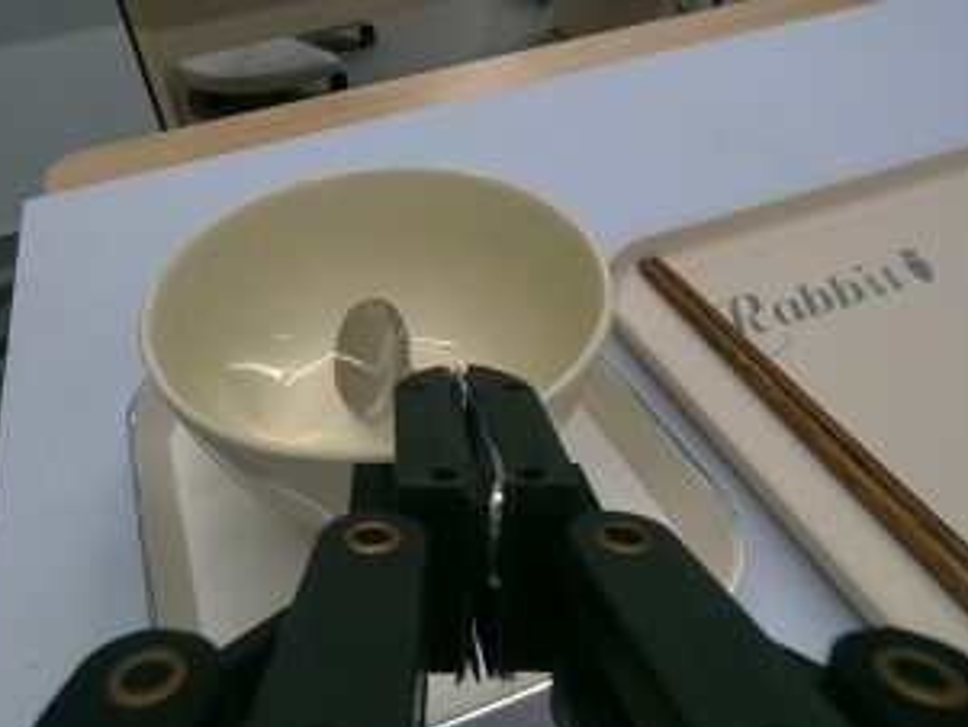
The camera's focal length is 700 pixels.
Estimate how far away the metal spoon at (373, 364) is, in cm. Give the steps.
Actual span ≈ 4.1 cm
Edges: (373, 300), (373, 419)
Apparent span = 419 − 300 = 119 px
Depth = focal length × actual span / apparent span = 700 × 4.1 / 119 = 24.1 cm
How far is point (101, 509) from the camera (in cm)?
22.4
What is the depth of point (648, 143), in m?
0.353
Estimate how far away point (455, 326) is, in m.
0.239
